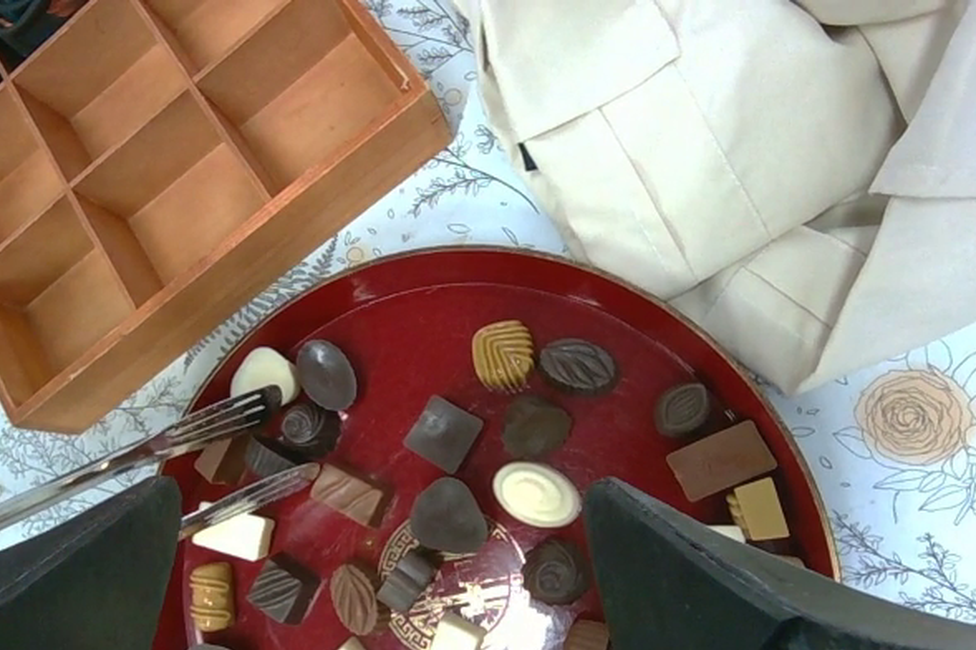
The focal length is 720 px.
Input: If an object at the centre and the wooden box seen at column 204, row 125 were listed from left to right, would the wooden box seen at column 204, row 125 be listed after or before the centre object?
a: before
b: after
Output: a
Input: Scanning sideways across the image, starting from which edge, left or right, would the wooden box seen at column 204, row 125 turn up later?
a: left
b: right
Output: b
